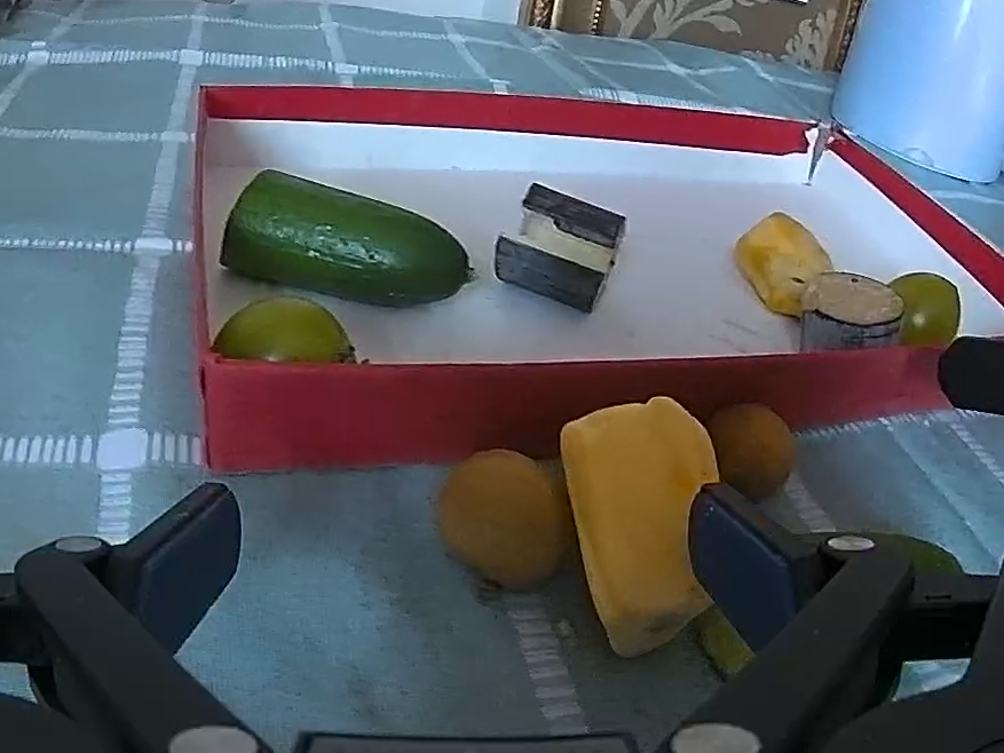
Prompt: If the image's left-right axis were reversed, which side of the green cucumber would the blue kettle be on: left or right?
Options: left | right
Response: left

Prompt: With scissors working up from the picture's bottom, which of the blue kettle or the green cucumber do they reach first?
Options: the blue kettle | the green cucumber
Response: the green cucumber

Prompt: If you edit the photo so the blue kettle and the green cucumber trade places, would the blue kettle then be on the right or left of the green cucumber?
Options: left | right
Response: left

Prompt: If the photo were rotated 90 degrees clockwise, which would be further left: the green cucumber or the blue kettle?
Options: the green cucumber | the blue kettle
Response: the green cucumber

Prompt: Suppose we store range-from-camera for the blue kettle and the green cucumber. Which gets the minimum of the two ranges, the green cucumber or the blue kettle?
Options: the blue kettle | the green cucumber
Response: the green cucumber

